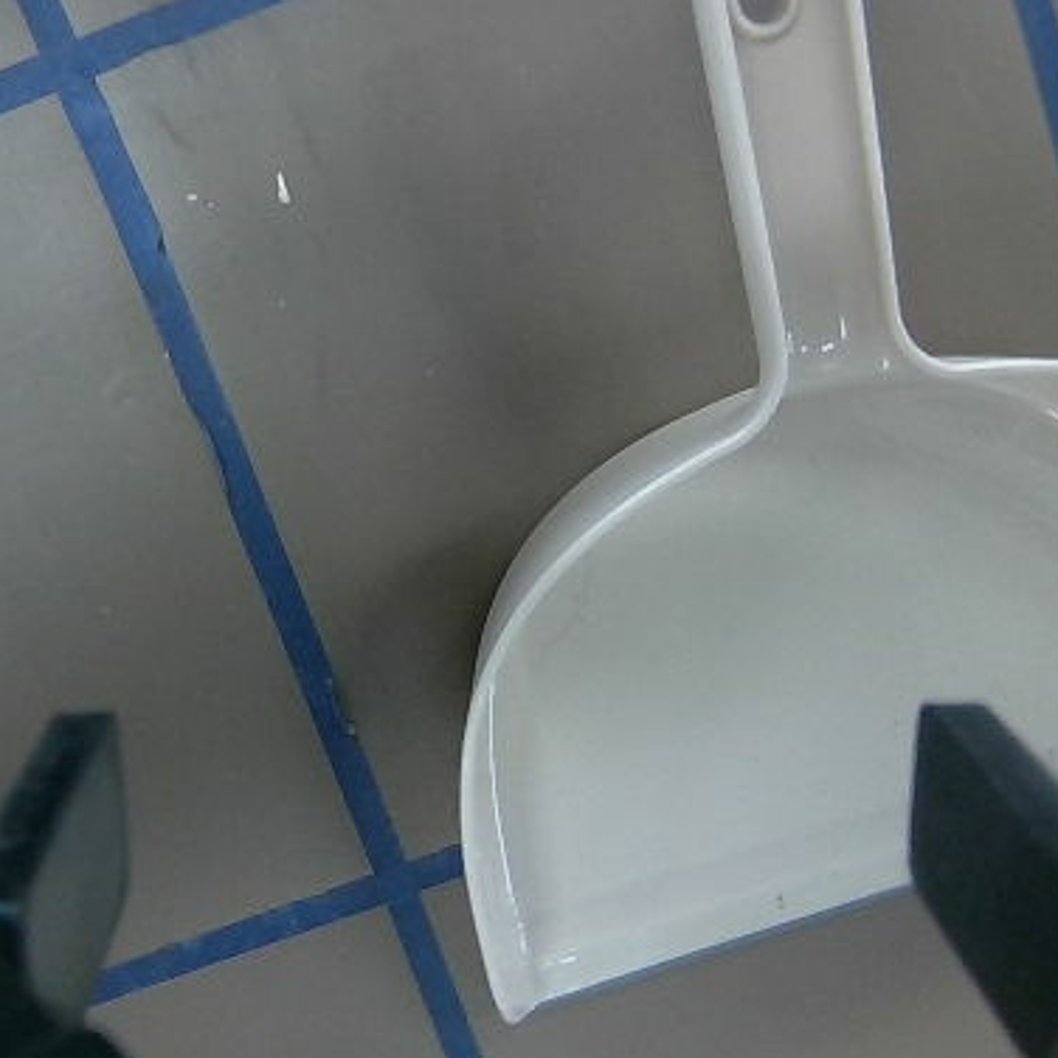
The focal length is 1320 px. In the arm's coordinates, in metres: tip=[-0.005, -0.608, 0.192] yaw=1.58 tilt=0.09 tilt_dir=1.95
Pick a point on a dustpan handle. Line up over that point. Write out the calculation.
Dustpan handle: at (808, 175)
Going straight down, the gripper lands at: (418, 421)
Gap right in the image ≈ 0.078 m
Gap up in the image ≈ 0.063 m
Image right, in the arm's axes = (cos(yaw), sin(yaw)) = (cos(1.58), sin(1.58)) = (-0.009, 1.000)
Image up, in the arm's axes = (-sin(yaw), cos(yaw)) = (-1.000, -0.009)
Move = gap right × image right + gap up × image up = 0.078 × (-0.009, 1.000) + 0.063 × (-1.000, -0.009) = (-0.064, 0.077) m
Target = tip + move = (-0.005, -0.608) + (-0.064, 0.077) = (-0.069, -0.531) m
Length of the move = √((-0.064)² + 0.077²) = 0.100 m
Lined up before the move (within 0.02 m)? 0.100 ≥ 0.02, so no
